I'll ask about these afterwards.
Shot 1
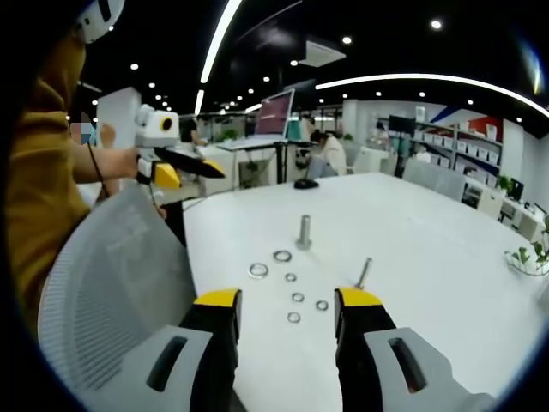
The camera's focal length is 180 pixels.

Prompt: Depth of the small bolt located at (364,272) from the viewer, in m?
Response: about 0.24 meters

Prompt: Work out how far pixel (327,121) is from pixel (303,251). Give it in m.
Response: about 5.53 meters

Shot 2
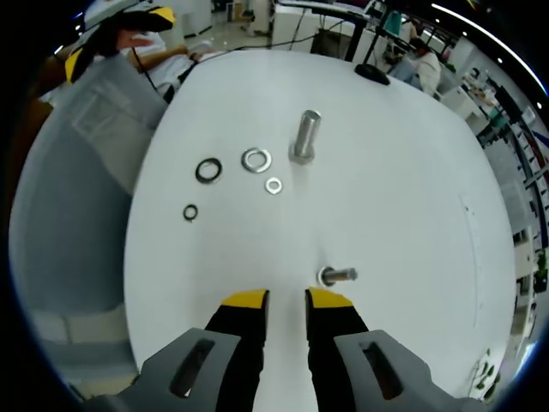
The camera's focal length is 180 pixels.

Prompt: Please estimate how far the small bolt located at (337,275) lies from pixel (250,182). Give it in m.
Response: about 0.13 meters

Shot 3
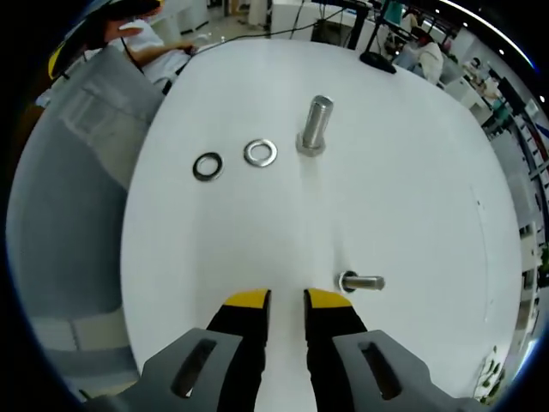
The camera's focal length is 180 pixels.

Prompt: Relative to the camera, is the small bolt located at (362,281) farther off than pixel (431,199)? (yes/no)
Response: no

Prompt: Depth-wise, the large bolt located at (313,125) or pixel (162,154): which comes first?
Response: the large bolt located at (313,125)

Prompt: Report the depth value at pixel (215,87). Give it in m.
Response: about 0.23 meters

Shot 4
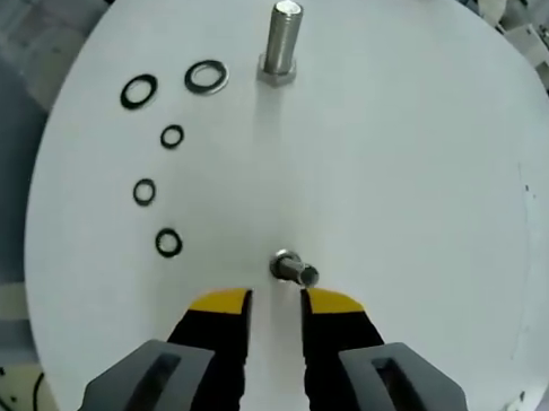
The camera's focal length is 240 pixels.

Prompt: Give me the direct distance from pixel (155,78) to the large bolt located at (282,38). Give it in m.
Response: about 0.11 meters

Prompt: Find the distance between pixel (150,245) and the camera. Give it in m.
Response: about 0.14 meters

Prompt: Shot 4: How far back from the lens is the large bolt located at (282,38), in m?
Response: about 0.12 meters

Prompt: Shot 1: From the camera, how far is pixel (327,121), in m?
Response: about 4.94 meters

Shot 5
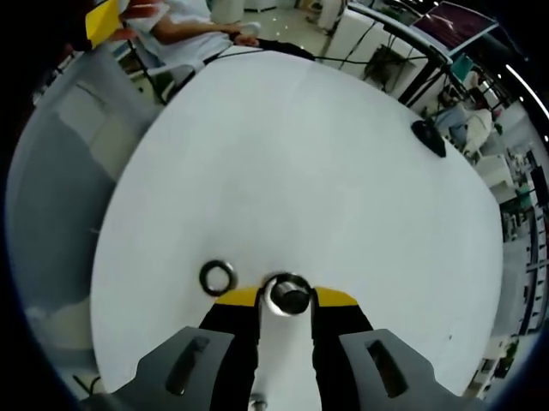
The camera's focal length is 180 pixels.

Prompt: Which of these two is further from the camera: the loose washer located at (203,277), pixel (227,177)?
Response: pixel (227,177)

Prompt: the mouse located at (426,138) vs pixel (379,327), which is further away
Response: the mouse located at (426,138)

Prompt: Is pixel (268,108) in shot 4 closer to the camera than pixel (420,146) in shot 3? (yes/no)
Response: yes

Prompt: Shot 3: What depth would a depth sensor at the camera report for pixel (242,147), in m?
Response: about 0.19 meters

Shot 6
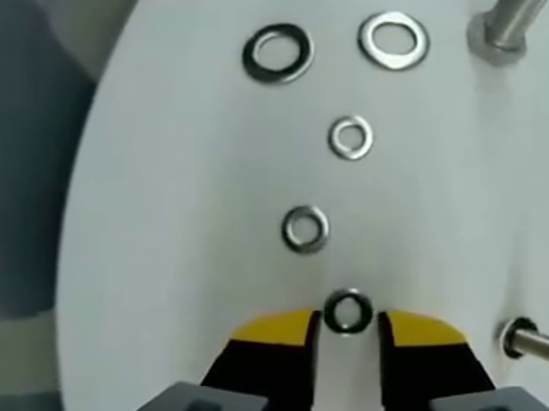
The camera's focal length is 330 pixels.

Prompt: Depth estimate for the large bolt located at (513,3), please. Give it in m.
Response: about 0.09 meters

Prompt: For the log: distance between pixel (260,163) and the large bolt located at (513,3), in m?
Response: about 0.13 meters

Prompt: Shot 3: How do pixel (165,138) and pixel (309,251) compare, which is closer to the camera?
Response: pixel (309,251)

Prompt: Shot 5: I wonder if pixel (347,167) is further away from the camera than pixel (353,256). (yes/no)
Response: yes

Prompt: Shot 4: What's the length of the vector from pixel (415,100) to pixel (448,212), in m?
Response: about 0.11 meters

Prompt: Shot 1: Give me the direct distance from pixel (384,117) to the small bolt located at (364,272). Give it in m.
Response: about 5.17 meters

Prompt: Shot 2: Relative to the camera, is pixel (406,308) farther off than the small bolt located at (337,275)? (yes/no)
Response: yes

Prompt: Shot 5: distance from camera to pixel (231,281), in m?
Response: about 0.15 meters

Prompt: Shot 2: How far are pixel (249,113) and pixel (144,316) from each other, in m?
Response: about 0.30 meters

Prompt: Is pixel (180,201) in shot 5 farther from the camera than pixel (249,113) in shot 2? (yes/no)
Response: no

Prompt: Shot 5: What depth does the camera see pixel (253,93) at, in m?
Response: about 0.22 meters

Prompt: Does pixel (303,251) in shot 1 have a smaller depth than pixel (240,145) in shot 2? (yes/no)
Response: no

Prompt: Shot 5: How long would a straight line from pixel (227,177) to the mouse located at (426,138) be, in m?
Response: about 0.37 meters

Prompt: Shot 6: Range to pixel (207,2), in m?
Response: about 0.17 meters

